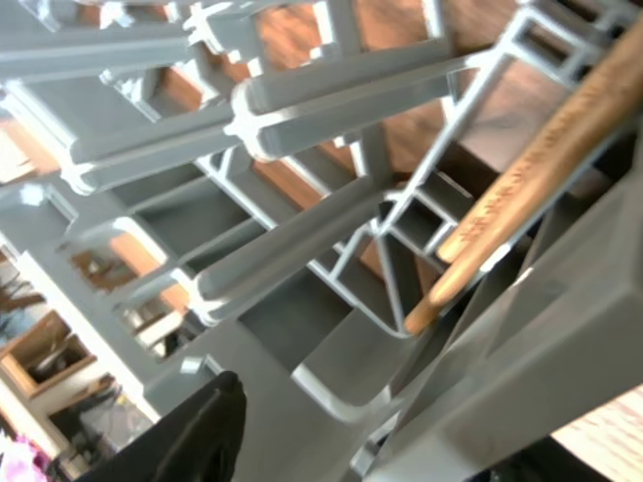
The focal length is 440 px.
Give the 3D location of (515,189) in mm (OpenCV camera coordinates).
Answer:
(53, -14, 115)

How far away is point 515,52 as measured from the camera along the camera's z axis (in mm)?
115

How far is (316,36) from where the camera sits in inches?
6.38

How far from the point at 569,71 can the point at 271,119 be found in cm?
7.9

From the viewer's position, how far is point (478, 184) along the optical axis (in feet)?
0.473

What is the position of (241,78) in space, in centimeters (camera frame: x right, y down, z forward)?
(-3.3, -6.9, 18.7)

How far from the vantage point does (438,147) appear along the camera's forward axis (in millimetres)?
138

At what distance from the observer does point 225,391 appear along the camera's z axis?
87mm

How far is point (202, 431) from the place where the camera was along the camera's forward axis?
73 millimetres

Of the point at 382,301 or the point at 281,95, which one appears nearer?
the point at 281,95

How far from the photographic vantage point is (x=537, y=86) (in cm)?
11.9

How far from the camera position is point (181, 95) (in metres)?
0.213

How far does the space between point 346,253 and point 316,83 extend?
0.083 metres

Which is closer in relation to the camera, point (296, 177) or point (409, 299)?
point (409, 299)

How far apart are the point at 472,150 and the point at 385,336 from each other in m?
0.076

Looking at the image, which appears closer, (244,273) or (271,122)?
(271,122)

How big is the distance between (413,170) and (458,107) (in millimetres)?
30

